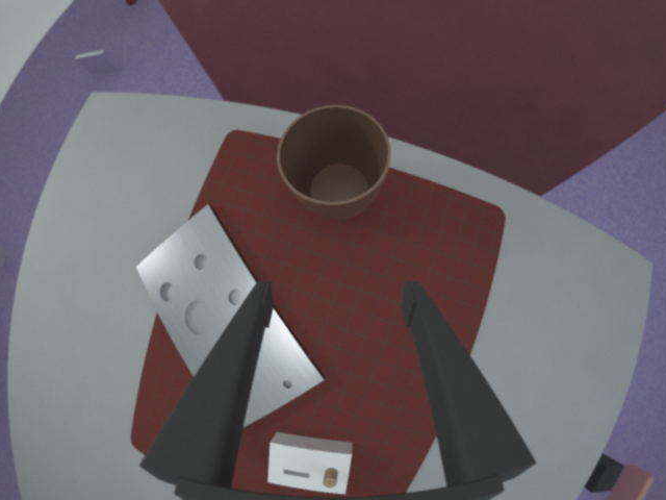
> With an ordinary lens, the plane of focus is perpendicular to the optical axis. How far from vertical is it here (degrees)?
80°.
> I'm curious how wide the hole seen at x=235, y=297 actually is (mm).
15 mm.
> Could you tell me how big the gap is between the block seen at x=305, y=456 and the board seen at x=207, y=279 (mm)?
23 mm.
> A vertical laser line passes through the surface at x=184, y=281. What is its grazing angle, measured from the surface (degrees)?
90°.
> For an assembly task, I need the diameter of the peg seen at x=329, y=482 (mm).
13 mm.
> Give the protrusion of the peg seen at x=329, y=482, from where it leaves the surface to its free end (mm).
18 mm.
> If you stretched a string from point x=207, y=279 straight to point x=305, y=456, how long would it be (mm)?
200 mm.
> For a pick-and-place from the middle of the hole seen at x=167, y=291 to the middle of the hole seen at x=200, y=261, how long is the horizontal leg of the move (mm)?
53 mm.
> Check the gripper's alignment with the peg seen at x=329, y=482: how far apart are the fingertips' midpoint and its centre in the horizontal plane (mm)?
174 mm.
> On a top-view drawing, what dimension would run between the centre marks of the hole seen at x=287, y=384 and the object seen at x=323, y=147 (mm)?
196 mm.
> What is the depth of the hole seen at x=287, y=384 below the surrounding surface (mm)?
9 mm.
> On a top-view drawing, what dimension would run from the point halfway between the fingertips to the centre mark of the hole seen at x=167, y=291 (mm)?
190 mm.
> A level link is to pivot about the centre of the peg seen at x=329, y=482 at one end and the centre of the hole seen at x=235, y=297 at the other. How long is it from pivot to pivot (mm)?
196 mm.
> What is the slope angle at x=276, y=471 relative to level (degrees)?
0°.
